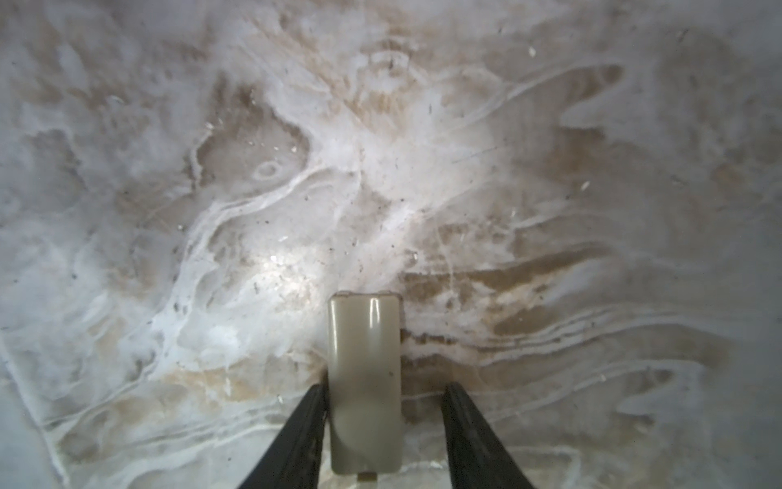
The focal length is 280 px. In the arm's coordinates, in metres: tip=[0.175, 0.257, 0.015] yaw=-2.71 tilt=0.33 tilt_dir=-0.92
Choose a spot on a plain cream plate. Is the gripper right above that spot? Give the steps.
Plain cream plate: pixel (363, 359)
Spot straight below the gripper: (381, 398)
Gap right in the picture ≈ -0.005 m
Gap up in the picture ≈ 0.016 m
Picture right, in the arm's axes = (cos(yaw), sin(yaw)) = (cos(-2.71), sin(-2.71)) = (-0.908, -0.418)
Picture up, in the arm's axes = (-sin(yaw), cos(yaw)) = (0.418, -0.908)
Move = gap right × picture right + gap up × picture up = -0.005 × (-0.908, -0.418) + 0.016 × (0.418, -0.908) = (0.011, -0.012) m
New position = tip + move = (0.175, 0.257) + (0.011, -0.012) = (0.186, 0.245) m
Length of the move = √(0.011² + (-0.012)²) = 0.016 m
Lined up (within 0.02 m)? 0.016 < 0.02, so yes
